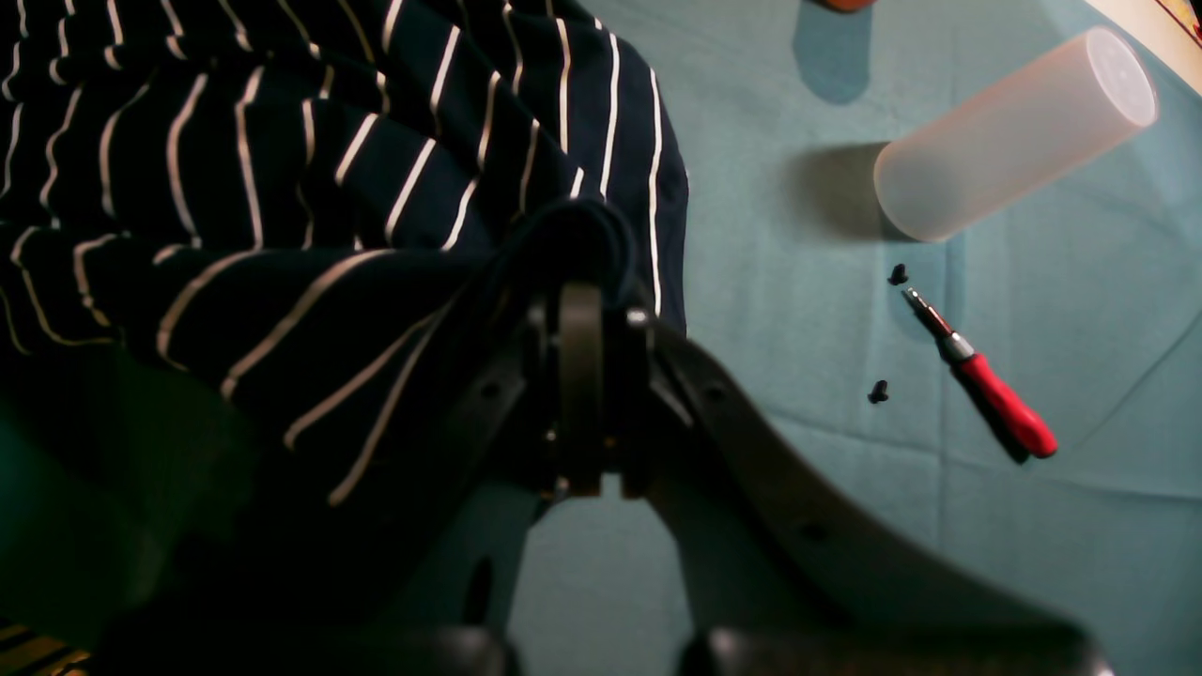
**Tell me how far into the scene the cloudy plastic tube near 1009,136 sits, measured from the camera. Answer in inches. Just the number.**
11.7

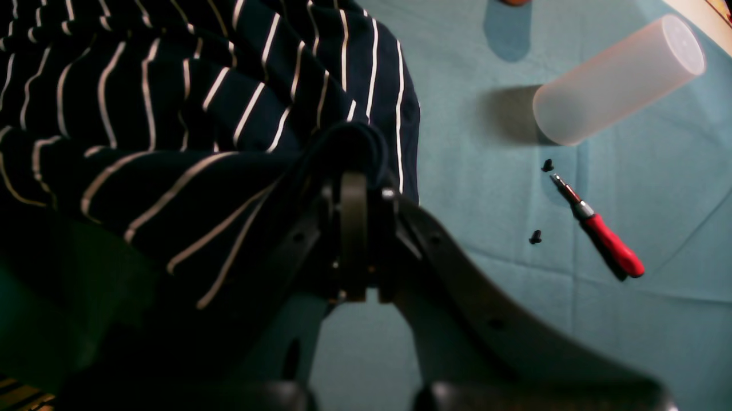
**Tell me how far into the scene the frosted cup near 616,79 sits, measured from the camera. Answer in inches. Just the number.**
11.6

